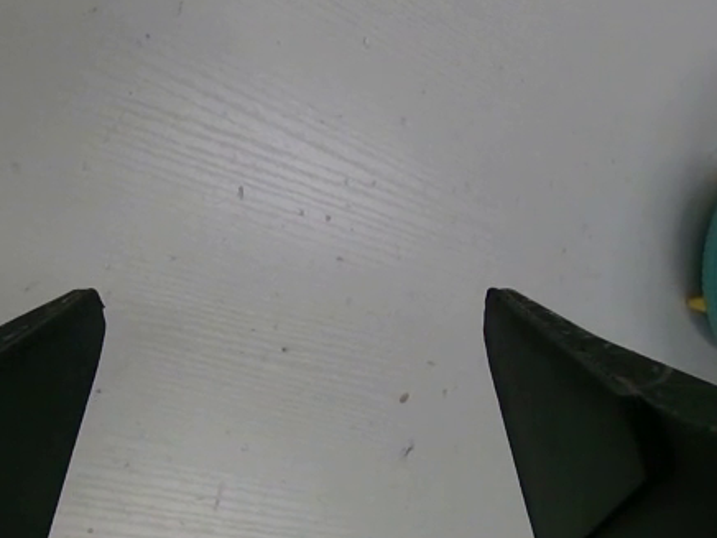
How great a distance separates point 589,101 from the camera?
1.215 feet

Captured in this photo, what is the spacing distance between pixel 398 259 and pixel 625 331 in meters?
0.167

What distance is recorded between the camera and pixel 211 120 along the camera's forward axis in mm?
267

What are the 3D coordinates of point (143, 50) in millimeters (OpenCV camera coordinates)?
(-87, -89, 251)

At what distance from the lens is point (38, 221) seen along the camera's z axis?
0.238 m

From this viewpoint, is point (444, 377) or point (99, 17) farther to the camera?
point (444, 377)

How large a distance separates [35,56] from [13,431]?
7.00 inches

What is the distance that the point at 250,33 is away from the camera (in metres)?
0.272

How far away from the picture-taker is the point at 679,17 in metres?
0.403

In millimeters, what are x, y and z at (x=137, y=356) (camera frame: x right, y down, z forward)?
(-91, 36, 260)

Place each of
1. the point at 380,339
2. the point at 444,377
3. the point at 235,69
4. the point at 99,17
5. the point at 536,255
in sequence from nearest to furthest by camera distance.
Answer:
the point at 99,17, the point at 235,69, the point at 380,339, the point at 444,377, the point at 536,255

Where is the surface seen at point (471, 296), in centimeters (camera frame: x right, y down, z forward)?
(5.8, 1.4, 34.1)

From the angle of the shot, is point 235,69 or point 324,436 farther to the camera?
point 324,436

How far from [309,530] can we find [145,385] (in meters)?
0.107

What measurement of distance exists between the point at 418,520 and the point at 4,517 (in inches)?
10.36

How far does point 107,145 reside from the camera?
0.248m

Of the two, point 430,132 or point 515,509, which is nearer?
point 430,132

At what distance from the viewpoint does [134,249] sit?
0.839ft

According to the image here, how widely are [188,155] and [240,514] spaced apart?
0.159 meters

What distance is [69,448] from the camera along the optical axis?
0.131m

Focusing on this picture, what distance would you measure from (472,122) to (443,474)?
182mm

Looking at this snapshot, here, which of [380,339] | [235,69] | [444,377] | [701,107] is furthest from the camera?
[701,107]

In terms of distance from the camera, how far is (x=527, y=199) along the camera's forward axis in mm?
354
